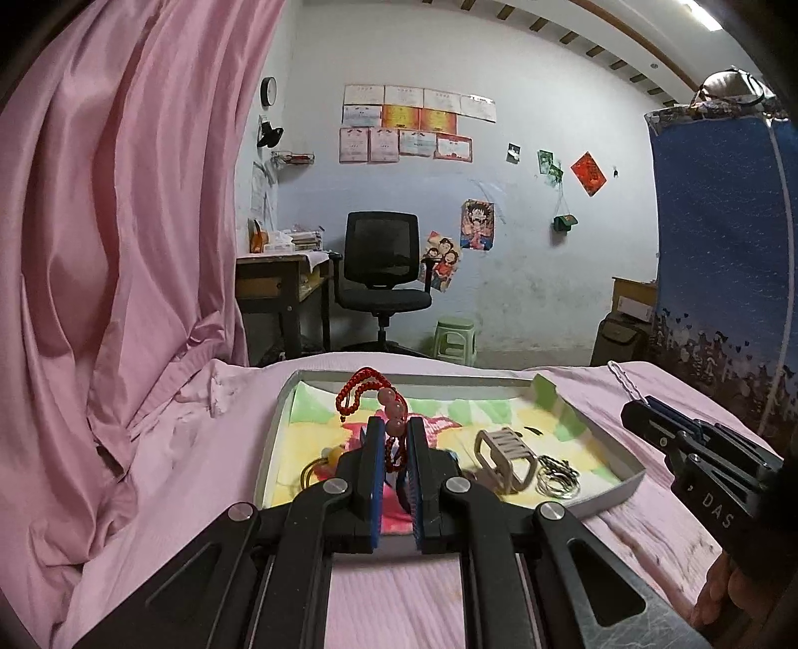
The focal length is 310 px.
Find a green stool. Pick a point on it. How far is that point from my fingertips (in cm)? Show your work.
Where the fingertips would meet: pixel (393, 428), depth ≈ 13.1 cm
Green stool: pixel (455, 336), depth ≈ 192.4 cm
Forward = object depth - fingertip depth = 192.4 - 13.1 = 179.3 cm
Right of the fingertips ≈ 38.7 cm
Down from the fingertips ≈ -10.7 cm
Straight-line distance = √(forward² + right² + down²) = √(179.3² + 38.7² + (-10.7)²) = 183.7 cm
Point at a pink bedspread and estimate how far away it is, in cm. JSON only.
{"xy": [198, 456], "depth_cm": 23.6}
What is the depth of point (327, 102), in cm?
159.3
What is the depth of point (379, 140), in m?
1.732
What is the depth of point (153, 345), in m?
0.505
